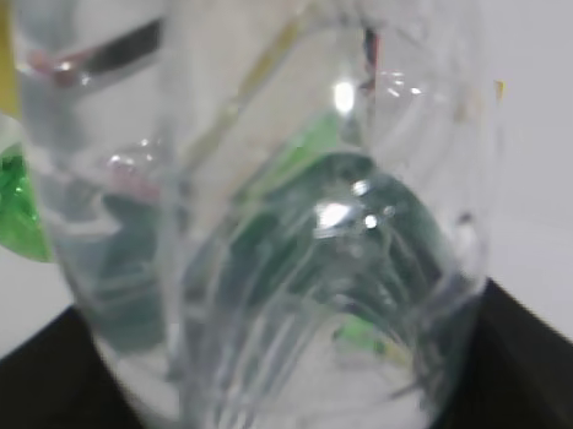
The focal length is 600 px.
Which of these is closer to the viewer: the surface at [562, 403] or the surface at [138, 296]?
The surface at [562, 403]
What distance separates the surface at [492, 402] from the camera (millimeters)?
Approximately 78 millimeters
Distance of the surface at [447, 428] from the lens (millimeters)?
Approximately 100 millimeters
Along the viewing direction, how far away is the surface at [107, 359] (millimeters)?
Approximately 82 millimeters
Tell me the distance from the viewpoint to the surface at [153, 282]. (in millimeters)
Approximately 103 millimeters
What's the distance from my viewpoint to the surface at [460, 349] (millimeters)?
Approximately 91 millimeters
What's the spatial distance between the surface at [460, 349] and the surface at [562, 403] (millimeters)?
Approximately 22 millimeters
